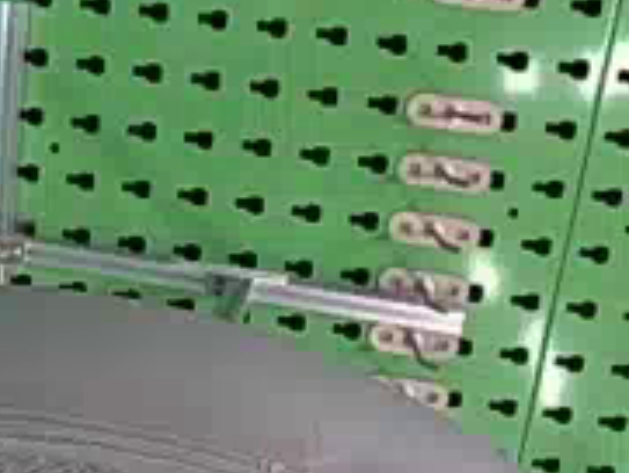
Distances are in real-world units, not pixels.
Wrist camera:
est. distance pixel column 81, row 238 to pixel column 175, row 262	3.8 in
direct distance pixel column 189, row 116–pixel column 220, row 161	1.8 in
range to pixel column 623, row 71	25.0 in
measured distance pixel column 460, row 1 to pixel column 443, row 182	5.8 in
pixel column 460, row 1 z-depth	24.1 in
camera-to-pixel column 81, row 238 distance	26.3 in
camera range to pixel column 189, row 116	25.0 in
